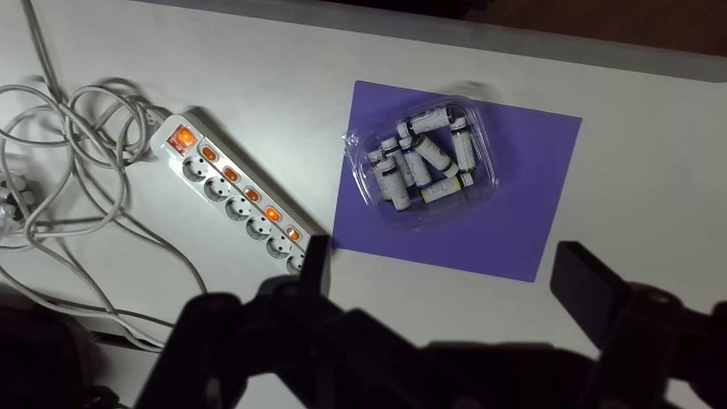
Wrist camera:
Of the surface at (272,129) and the surface at (564,277), which one is farther from the camera? -> the surface at (272,129)
What is the distance between the camera and the surface at (312,272) in centimeters? -> about 12.8 centimeters
Which one is deeper in the image, the surface at (78,291) or the surface at (422,116)? -> the surface at (78,291)
Along the viewing direction, how far away is the surface at (250,144) in centimeters? -> about 63.3 centimeters
Camera distance of the surface at (266,33) in centimeters? -> about 58.5 centimeters
How far is it from the surface at (250,144) over to the surface at (266,33) in centimeters? -> about 16.0 centimeters
How far off is the surface at (312,272) from the surface at (272,129) in centimeters? -> about 52.9 centimeters
